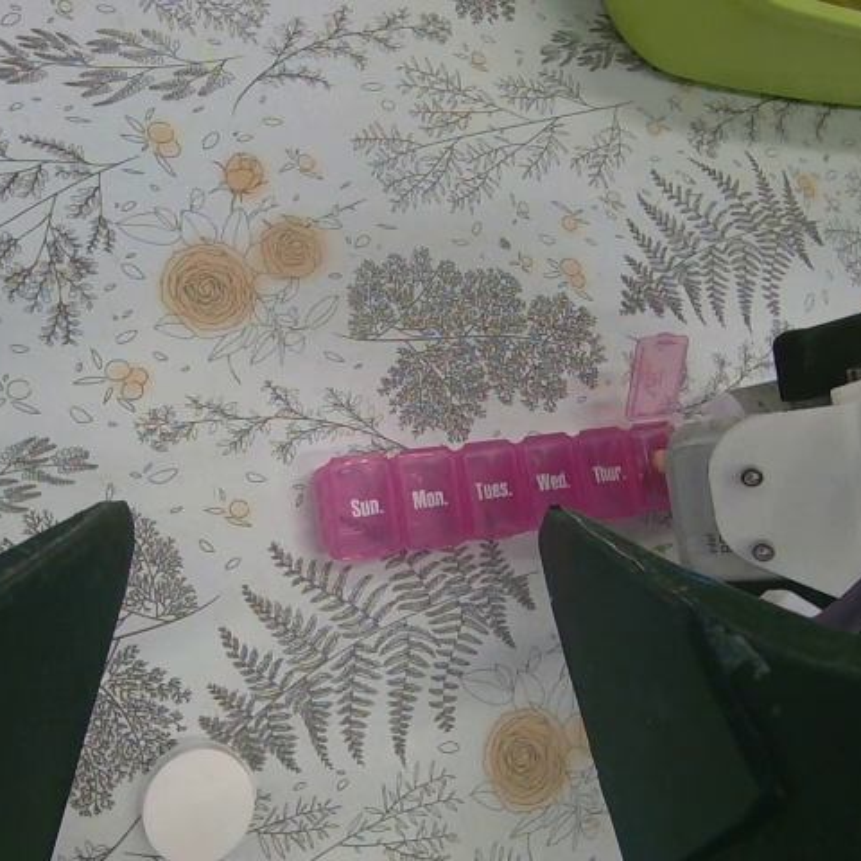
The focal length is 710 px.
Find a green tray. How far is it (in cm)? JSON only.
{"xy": [752, 43], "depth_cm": 34.4}
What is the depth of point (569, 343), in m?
0.34
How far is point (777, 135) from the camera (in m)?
0.41
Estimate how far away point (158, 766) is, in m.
0.25
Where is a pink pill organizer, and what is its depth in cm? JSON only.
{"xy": [474, 494], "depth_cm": 28.3}
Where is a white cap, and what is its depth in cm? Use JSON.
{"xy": [198, 809], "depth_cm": 24.4}
